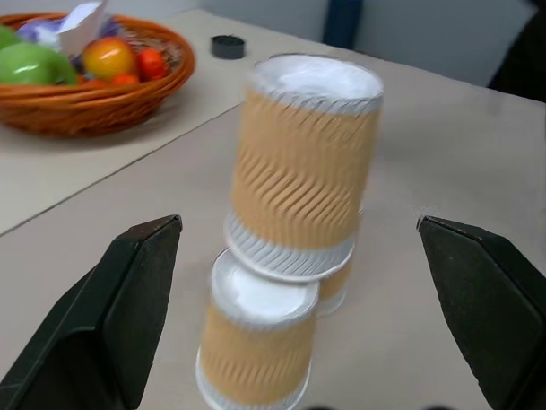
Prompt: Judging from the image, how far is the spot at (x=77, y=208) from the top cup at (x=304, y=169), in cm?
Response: Approximately 24 centimetres.

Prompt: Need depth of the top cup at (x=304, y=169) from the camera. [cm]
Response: Maybe 14 centimetres.

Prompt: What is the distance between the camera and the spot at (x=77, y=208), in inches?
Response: 12 inches from the camera.

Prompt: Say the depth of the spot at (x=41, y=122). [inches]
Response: About 13 inches from the camera.

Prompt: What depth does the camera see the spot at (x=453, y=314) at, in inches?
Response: It's 3 inches away.

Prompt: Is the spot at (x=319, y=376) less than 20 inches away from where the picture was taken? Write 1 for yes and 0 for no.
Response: 1

